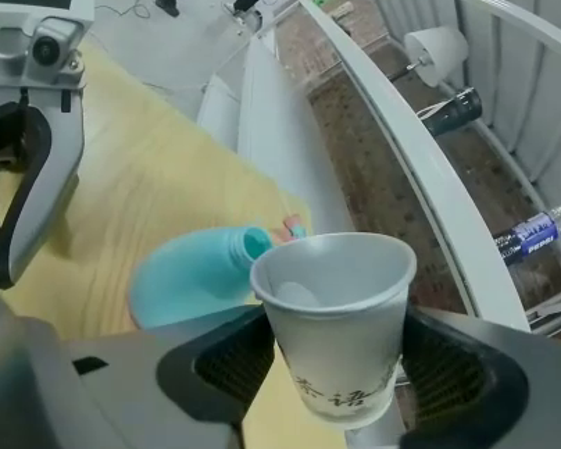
How far is the container at pixel (189,273) from the surface at (432,54) in inches? Roughly is fine. 30 in
Depth of the surface at (289,171) from the viewer in inches? Roughly is fine. 28 in
Which one's nearer, the container at pixel (189,273) or the surface at (432,54)? the container at pixel (189,273)
What's the distance to the surface at (385,153) from the camera position in inches? Roughly is fine. 37 in
Is the surface at (397,245) nearer to the camera than the surface at (225,243), or the other way round? the surface at (397,245)
From the camera's point of view, is the surface at (218,285) more than 2.1 in away? Yes or no? yes
How far off is the surface at (324,134) from whoever took this picture in inches? Roughly is fine. 50 in
Find the real distance, not the image one, between the surface at (218,285) and the surface at (324,134). Use inches. Roughly is fine. 53 in
